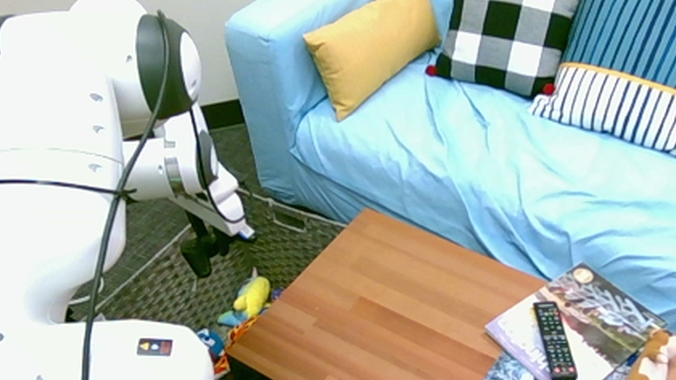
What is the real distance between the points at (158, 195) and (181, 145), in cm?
8.9
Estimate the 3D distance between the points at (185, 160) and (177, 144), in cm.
3.2
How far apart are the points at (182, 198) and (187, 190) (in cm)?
19.7
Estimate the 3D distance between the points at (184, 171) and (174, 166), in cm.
2.0
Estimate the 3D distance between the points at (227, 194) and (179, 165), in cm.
14.4
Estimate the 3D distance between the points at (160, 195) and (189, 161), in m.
0.075
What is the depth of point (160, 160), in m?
1.042
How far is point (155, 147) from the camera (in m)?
1.052
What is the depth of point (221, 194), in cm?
117.0
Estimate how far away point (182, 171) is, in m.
1.050
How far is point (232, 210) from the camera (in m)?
1.198
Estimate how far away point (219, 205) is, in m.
1.181
